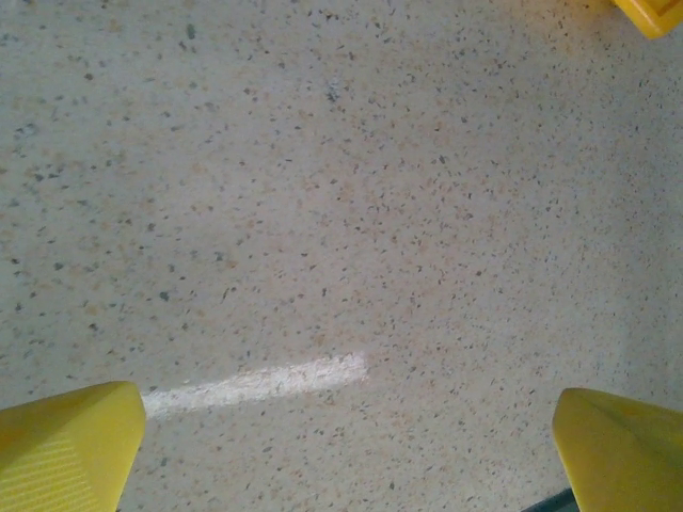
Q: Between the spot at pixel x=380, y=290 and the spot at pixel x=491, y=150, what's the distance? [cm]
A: Close to 10.7cm.
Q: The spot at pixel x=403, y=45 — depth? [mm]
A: About 205mm.
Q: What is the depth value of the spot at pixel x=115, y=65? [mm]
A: Somewhere near 150mm.
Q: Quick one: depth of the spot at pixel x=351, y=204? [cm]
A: Depth: 20.5cm.
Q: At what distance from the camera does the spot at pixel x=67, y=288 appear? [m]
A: Approximately 0.154m.
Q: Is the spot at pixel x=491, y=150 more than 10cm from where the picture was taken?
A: Yes
